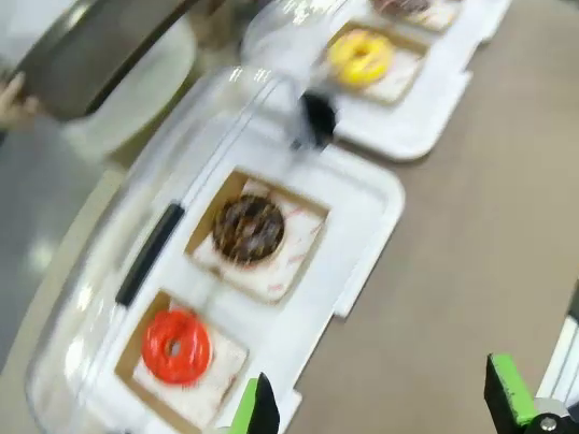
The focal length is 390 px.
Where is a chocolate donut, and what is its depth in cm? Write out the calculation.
Position in the image: (248, 229)
Opposite edges: (226, 259), (270, 200)
Size in the image = sqrt((270 - 226)^2 + (259 - 200)^2) = 74 px
Physical size: about 9.1 cm
Distance from the camera = focal length * physical size / size in the image = 390 * 9.1 / 74 = 48.0 cm
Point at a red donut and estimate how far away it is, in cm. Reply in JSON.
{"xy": [175, 346], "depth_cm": 41.2}
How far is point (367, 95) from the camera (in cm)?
55.2
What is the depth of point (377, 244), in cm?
47.8
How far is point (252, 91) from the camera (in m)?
0.538
